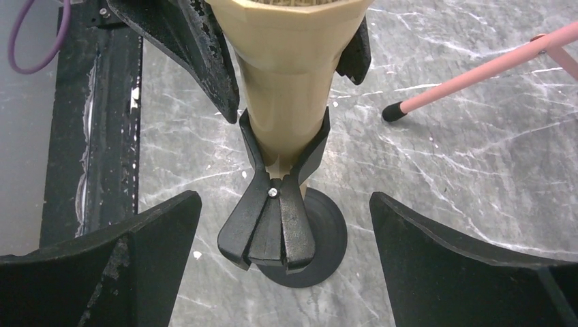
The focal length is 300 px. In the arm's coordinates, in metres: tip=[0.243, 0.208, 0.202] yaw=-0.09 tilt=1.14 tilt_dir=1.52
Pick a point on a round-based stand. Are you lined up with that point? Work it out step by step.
Round-based stand: at (328, 225)
Going straight down, the gripper lands at: (282, 199)
Offset right in the picture: about 0.028 m
Offset up in the picture: about -0.002 m
Picture right, in the arm's axes = (cos(yaw), sin(yaw)) = (cos(-0.09), sin(-0.09)) = (0.996, -0.090)
Picture up, in the arm's axes = (-sin(yaw), cos(yaw)) = (0.090, 0.996)
Move = offset right * picture right + offset up * picture up = 0.028 * (0.996, -0.090) + (-0.002) * (0.090, 0.996) = (0.028, -0.005) m
New position = tip + move = (0.243, 0.208) + (0.028, -0.005) = (0.271, 0.203) m
Length of the move = sqrt(0.028^2 + (-0.005)^2) = 0.028 m
Lined up (within 0.02 m)? 0.028 >= 0.02, so no
